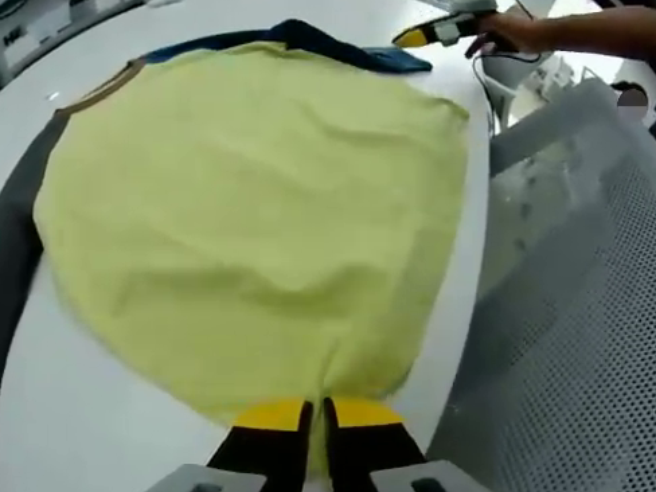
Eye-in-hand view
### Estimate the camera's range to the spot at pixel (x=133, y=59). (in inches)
about 10.4 in

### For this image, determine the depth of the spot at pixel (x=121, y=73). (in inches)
about 9.8 in

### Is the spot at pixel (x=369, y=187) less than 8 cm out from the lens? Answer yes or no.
no

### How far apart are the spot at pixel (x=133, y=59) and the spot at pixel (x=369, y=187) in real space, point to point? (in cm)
about 37.7 cm

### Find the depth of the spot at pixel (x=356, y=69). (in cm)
about 29.8 cm

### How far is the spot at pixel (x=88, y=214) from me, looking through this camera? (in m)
about 0.143 m

